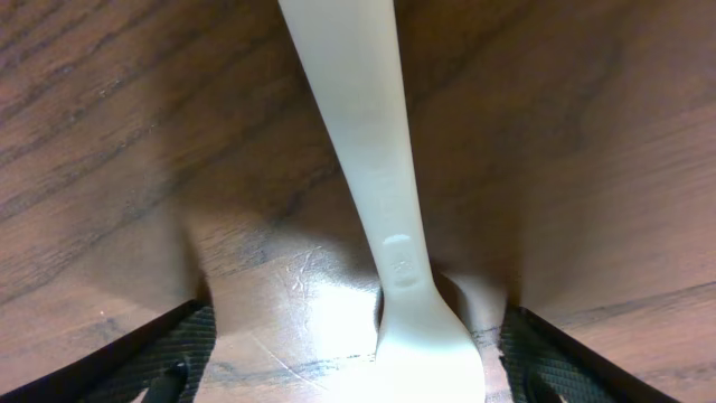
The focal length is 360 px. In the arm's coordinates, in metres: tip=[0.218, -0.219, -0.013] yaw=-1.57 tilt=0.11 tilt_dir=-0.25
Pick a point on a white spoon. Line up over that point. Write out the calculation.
White spoon: pixel (429, 363)
Going straight down, the gripper lands at: (353, 331)
Error right in the image ~ 0.018 m
Error up in the image ~ -0.003 m
Image right, in the arm's axes = (cos(yaw), sin(yaw)) = (cos(-1.57), sin(-1.57)) = (0.001, -1.000)
Image up, in the arm's axes = (-sin(yaw), cos(yaw)) = (1.000, 0.001)
Move = error right * image right + error up * image up = 0.018 * (0.001, -1.000) + (-0.003) * (1.000, 0.001) = (-0.003, -0.018) m
Target = tip + move = (0.218, -0.219) + (-0.003, -0.018) = (0.215, -0.237) m
Distance to move = sqrt((-0.003)**2 + (-0.018)**2) = 0.018 m
Lined up already (within 0.02 m)? 0.018 < 0.02, so yes
